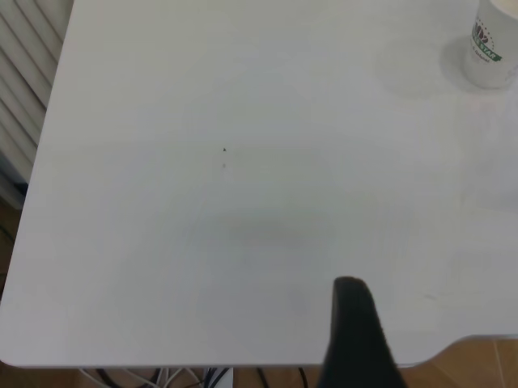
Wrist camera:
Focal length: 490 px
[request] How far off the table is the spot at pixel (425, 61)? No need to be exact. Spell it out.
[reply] Zero centimetres
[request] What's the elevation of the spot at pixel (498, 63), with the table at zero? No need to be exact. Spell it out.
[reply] Five centimetres
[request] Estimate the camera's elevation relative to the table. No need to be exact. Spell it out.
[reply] Forty-seven centimetres
